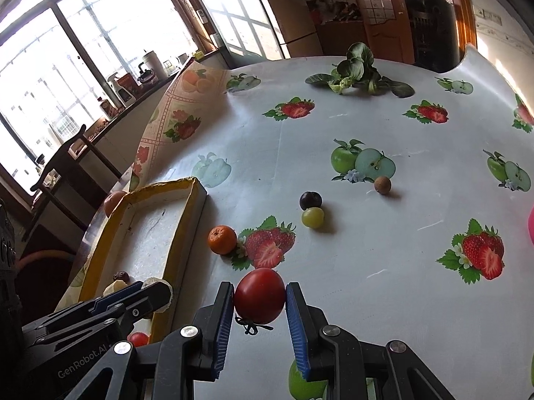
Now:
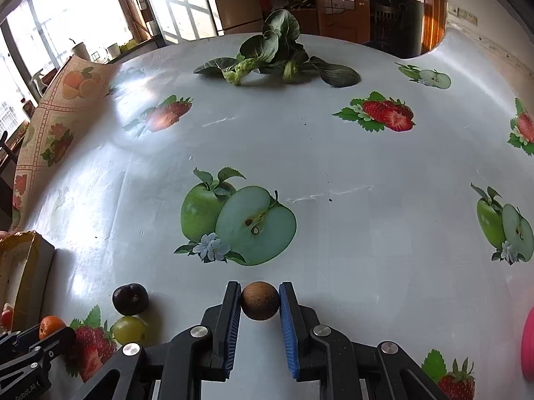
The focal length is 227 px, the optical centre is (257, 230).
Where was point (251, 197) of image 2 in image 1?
[371, 153]
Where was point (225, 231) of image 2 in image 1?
[360, 168]
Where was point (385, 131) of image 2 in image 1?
[432, 123]
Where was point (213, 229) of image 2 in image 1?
[353, 167]
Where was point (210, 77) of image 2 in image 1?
[318, 87]
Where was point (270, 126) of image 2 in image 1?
[369, 120]
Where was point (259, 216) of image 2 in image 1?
[377, 161]
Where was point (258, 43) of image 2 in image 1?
[346, 65]
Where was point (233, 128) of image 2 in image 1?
[348, 119]
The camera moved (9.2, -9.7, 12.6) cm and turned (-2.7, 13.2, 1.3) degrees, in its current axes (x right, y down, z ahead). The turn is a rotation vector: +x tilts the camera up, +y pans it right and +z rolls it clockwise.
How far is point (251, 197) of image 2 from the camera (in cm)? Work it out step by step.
Same point in image 1: (371, 153)
Lens distortion: too large to triangulate
Depth ≈ 17.0 cm
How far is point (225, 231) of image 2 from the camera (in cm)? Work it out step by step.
Same point in image 1: (360, 168)
Lens distortion: too large to triangulate
Depth ≈ 16.2 cm
